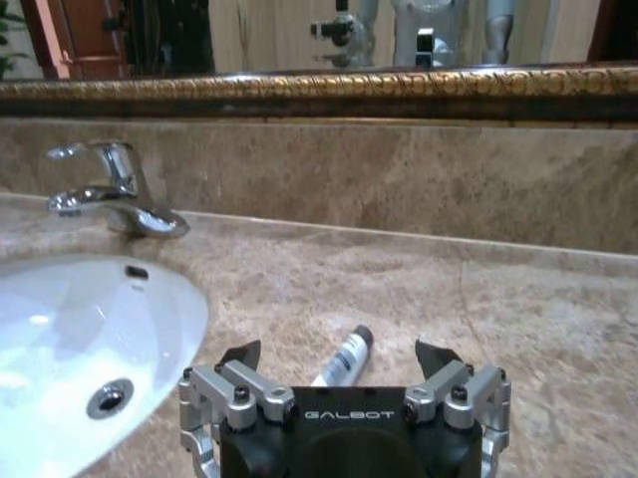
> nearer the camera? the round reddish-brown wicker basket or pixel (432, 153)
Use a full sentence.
I don't see the round reddish-brown wicker basket anywhere in the frame.
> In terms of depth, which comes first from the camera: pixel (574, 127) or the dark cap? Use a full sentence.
Of pixel (574, 127) and the dark cap, the one in front from the camera's view is the dark cap.
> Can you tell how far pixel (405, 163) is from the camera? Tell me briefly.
The distance between the lens and pixel (405, 163) is 0.465 m.
